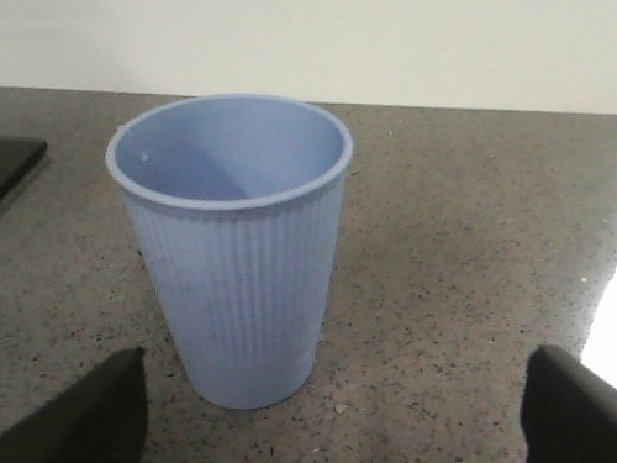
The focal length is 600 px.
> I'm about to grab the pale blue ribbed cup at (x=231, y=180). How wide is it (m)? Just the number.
0.071
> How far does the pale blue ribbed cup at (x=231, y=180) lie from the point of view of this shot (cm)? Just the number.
25.7
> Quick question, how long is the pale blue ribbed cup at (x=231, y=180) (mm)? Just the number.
118
